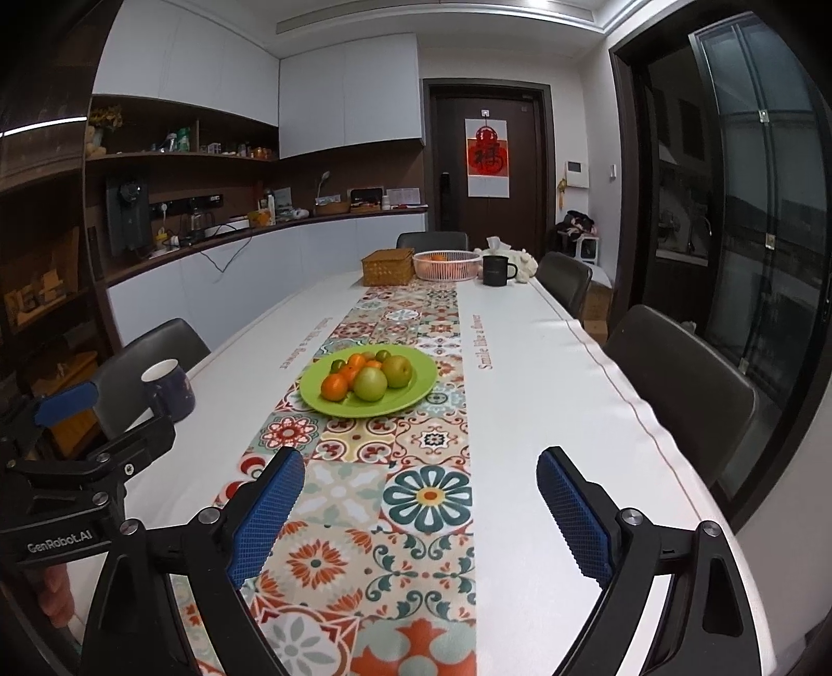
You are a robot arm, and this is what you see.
[request] Please work out how wide the large green fruit seen at <371, 384> is. Use cm. Leave out the unit.
[reply] 4.6
[request] how far is the orange seen at <333, 388> from the green plate seen at <403, 398> in real life
Use cm. Leave out the unit.
[reply] 9.9
[request] Give the depth of the orange seen at <333, 388> relative to the camera. Use cm. Leave out the unit.
[reply] 43.9
